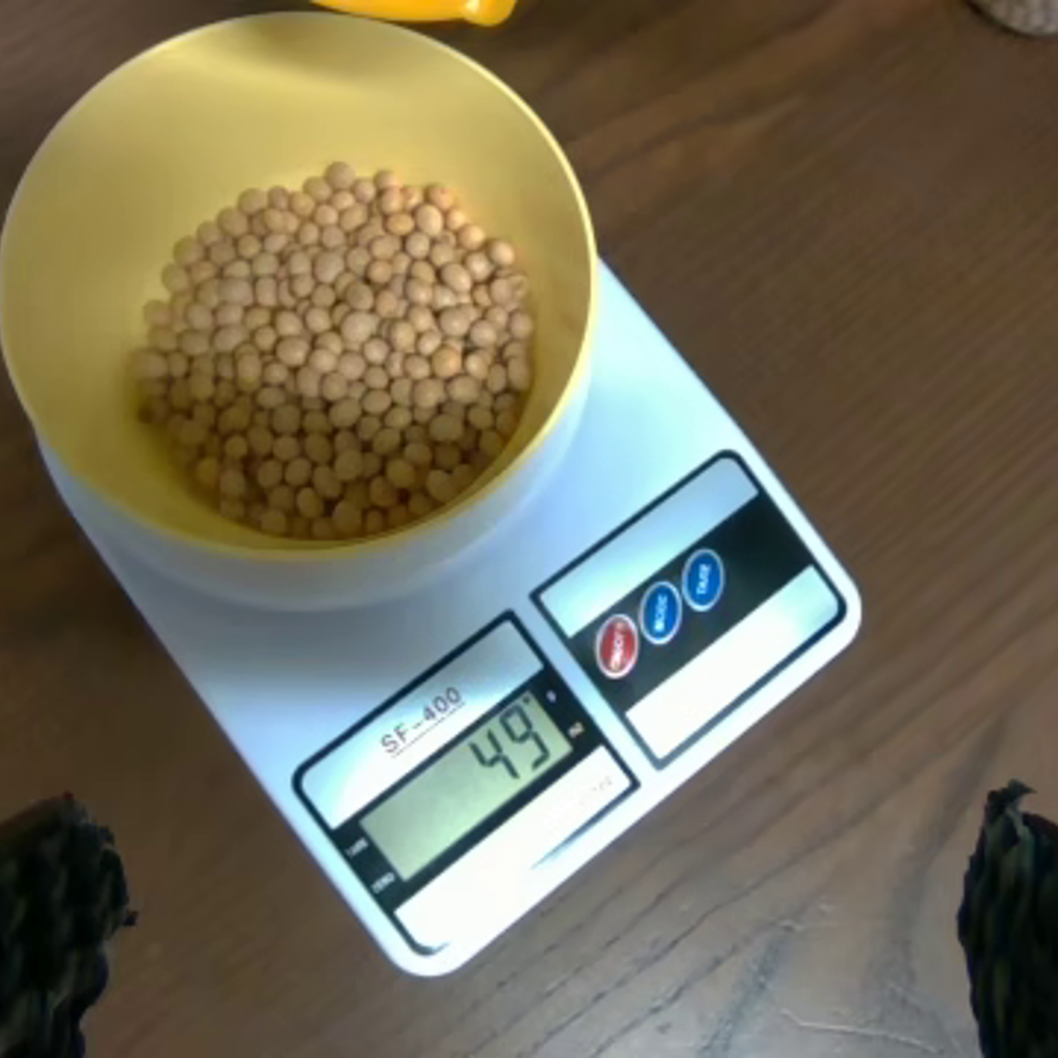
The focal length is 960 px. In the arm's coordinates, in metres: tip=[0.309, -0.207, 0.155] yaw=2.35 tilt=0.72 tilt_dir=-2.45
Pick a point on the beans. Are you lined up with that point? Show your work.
Beans: at (342, 354)
Where the gripper would land, going straight down: (499, 819)
Offset right in the picture ≈ -0.040 m
Offset up in the picture ≈ 0.104 m
Picture right, in the arm's axes = (cos(yaw), sin(yaw)) = (cos(2.35), sin(2.35)) = (-0.703, 0.711)
Picture up, in the arm's axes = (-sin(yaw), cos(yaw)) = (-0.711, -0.703)
Move = offset right × picture right + offset up × picture up = -0.040 × (-0.703, 0.711) + 0.104 × (-0.711, -0.703) = (-0.046, -0.102) m
New position = tip + move = (0.309, -0.207) + (-0.046, -0.102) = (0.263, -0.309) m
Length of the move = √((-0.046)² + (-0.102)²) = 0.112 m
Lined up (within 0.02 m)? 0.112 ≥ 0.02, so no
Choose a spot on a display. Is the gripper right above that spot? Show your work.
Display: at (489, 771)
Where the gripper would land, going straight down: (499, 819)
Offset right in the picture ≈ -0.003 m
Offset up in the picture ≈ 0.011 m
Picture right, in the arm's axes = (cos(yaw), sin(yaw)) = (cos(2.35), sin(2.35)) = (-0.703, 0.711)
Picture up, in the arm's axes = (-sin(yaw), cos(yaw)) = (-0.711, -0.703)
Move = offset right × picture right + offset up × picture up = -0.003 × (-0.703, 0.711) + 0.011 × (-0.711, -0.703) = (-0.006, -0.010) m
New position = tip + move = (0.309, -0.207) + (-0.006, -0.010) = (0.303, -0.217) m
Length of the move = √((-0.006)² + (-0.010)²) = 0.012 m
Lined up (within 0.02 m)? 0.012 < 0.02, so yes
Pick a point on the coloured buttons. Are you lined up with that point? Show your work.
Coloured buttons: at (662, 615)
Where the gripper would land, going straight down: (499, 819)
Offset right in the picture ≈ 0.041 m
Offset up in the picture ≈ 0.050 m
Picture right, in the arm's axes = (cos(yaw), sin(yaw)) = (cos(2.35), sin(2.35)) = (-0.703, 0.711)
Picture up, in the arm's axes = (-sin(yaw), cos(yaw)) = (-0.711, -0.703)
Move = offset right × picture right + offset up × picture up = 0.041 × (-0.703, 0.711) + 0.050 × (-0.711, -0.703) = (-0.064, -0.006) m
New position = tip + move = (0.309, -0.207) + (-0.064, -0.006) = (0.245, -0.213) m
Length of the move = √((-0.064)² + (-0.006)²) = 0.064 m
Lined up (within 0.02 m)? 0.064 ≥ 0.02, so no
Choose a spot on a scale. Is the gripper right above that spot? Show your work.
Scale: at (750, 692)
Where the gripper would land, going straight down: (499, 819)
Offset right in the picture ≈ 0.065 m
Offset up in the picture ≈ 0.032 m
Picture right, in the arm's axes = (cos(yaw), sin(yaw)) = (cos(2.35), sin(2.35)) = (-0.703, 0.711)
Picture up, in the arm's axes = (-sin(yaw), cos(yaw)) = (-0.711, -0.703)
Move = offset right × picture right + offset up × picture up = 0.065 × (-0.703, 0.711) + 0.032 × (-0.711, -0.703) = (-0.068, 0.024) m
New position = tip + move = (0.309, -0.207) + (-0.068, 0.024) = (0.241, -0.183) m
Length of the move = √((-0.068)² + 0.024²) = 0.072 m
Lined up (within 0.02 m)? 0.072 ≥ 0.02, so no
